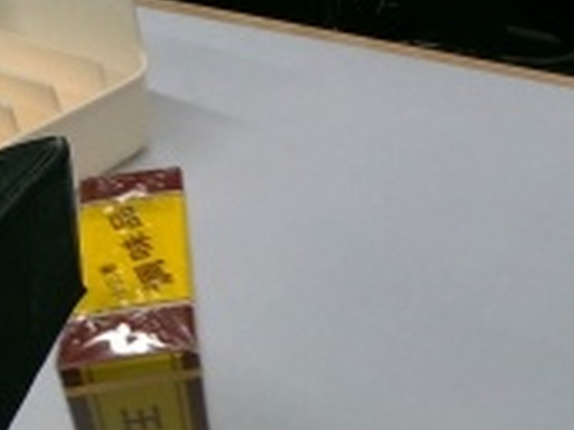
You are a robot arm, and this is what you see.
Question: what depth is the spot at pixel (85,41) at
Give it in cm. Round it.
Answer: 41

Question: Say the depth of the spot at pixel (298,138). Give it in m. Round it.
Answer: 0.41

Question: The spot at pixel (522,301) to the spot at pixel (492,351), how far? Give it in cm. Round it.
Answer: 3

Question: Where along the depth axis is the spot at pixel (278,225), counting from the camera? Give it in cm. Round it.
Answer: 34

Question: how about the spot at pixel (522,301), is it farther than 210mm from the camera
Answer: Yes

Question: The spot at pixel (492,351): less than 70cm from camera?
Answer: Yes

